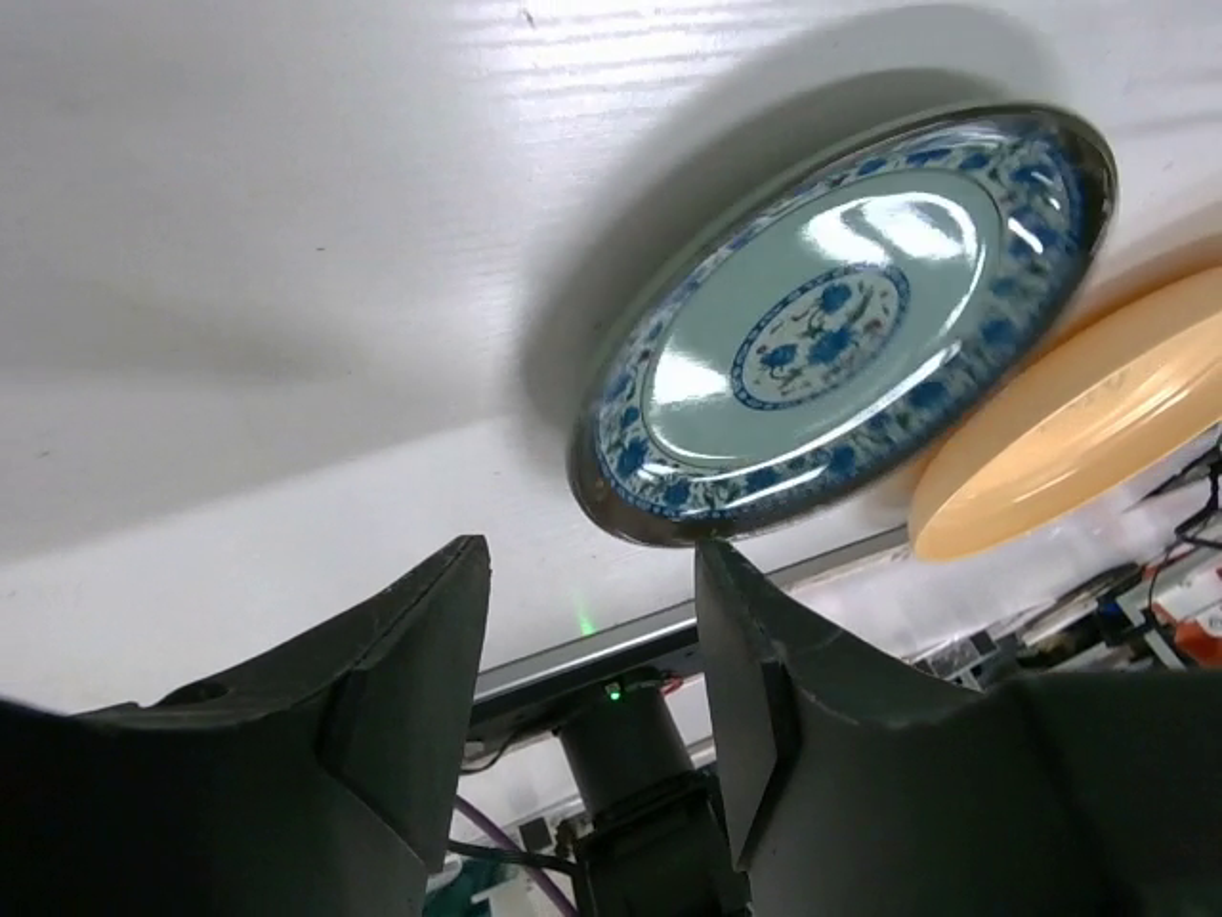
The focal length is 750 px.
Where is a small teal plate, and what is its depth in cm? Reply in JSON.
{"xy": [833, 323], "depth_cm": 20.1}
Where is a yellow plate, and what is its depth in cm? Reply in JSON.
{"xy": [1037, 467], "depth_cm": 39.1}
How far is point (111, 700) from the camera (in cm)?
22.5
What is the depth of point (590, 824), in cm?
37.8
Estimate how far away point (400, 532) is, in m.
0.211
